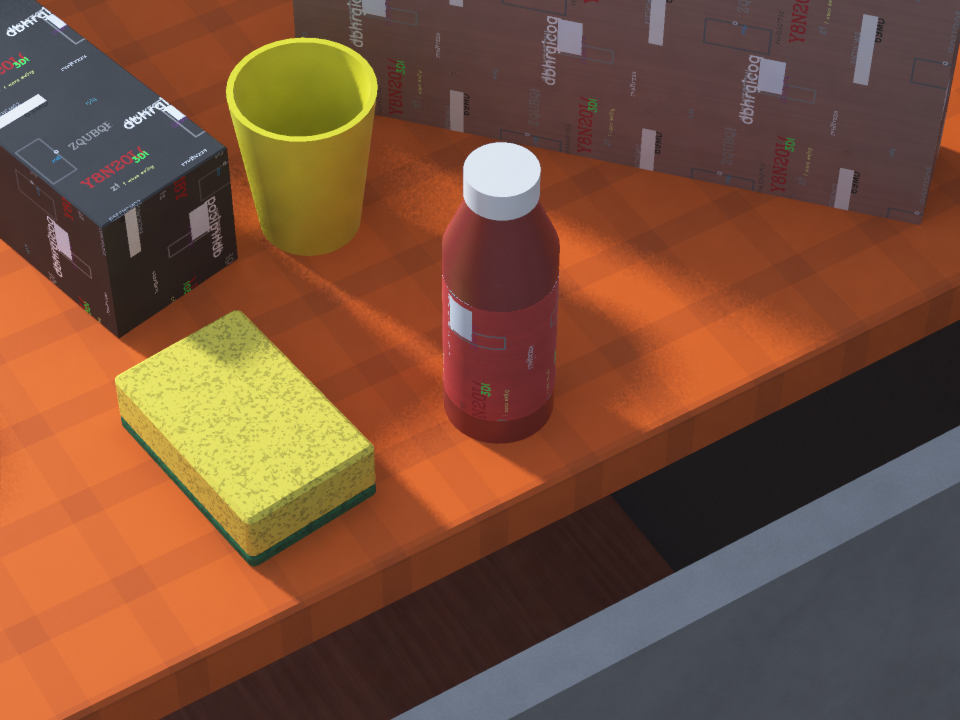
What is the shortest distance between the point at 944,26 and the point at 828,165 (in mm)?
101

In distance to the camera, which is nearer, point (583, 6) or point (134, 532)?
point (134, 532)

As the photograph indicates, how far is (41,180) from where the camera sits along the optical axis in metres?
1.103

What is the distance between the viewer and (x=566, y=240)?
117.7cm

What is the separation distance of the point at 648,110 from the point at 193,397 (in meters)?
0.255

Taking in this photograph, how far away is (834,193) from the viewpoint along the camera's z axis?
118.3cm

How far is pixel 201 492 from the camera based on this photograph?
106.0 centimetres

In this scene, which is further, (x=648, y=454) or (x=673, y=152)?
(x=673, y=152)

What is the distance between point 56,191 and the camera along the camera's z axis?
109.8cm

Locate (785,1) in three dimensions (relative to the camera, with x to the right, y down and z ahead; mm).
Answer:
(130, -153, 1108)

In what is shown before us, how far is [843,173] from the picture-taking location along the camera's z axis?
117.2 centimetres

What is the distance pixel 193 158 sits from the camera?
3.641 ft

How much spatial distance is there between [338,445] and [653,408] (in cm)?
14.3

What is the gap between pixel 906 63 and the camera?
111.5cm

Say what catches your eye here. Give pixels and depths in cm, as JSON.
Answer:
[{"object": "bottle", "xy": [500, 299], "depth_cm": 103.0}]

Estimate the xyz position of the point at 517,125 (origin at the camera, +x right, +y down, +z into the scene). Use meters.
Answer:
(0.017, -0.109, 1.208)

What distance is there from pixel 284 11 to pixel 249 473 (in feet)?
1.036
